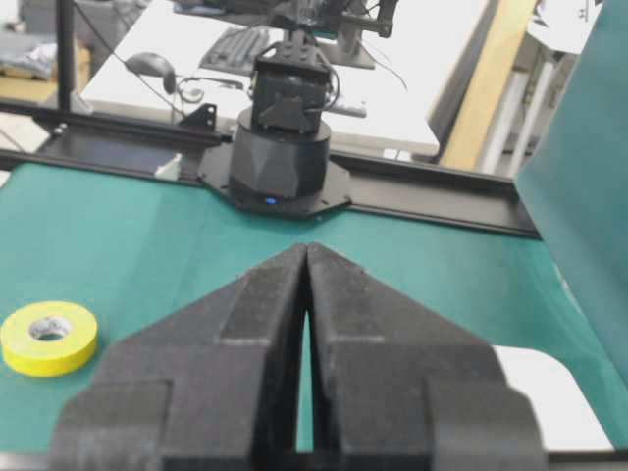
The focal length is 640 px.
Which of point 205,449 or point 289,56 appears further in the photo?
point 289,56

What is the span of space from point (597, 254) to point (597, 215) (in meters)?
0.044

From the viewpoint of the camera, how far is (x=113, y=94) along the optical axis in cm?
109.7

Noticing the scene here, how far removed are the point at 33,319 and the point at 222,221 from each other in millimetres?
277

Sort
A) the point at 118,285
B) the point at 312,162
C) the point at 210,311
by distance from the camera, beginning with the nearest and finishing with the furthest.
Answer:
1. the point at 210,311
2. the point at 118,285
3. the point at 312,162

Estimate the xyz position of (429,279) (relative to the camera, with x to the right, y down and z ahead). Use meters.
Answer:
(0.135, 0.040, 0.736)

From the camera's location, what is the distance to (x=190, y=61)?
4.275 feet

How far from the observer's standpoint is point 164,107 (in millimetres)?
1097

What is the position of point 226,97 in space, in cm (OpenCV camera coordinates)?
(-15.6, -26.6, 115.3)

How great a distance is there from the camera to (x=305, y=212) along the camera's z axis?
0.778 meters

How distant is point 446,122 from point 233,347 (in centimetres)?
255.6

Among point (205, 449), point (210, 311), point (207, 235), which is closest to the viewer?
point (205, 449)

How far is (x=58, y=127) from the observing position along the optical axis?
0.893 meters

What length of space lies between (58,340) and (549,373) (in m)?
0.418

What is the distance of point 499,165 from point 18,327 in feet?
8.422

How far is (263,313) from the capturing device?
10.4cm

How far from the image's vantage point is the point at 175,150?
0.899 metres

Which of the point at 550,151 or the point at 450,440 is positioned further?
the point at 550,151

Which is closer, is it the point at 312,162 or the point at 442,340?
the point at 442,340

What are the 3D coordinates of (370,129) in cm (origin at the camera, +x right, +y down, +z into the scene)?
(11.2, -22.2, 122.3)

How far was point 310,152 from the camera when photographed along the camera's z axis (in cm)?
77.5

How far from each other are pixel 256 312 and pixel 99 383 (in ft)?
0.101

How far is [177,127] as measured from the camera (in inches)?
36.83
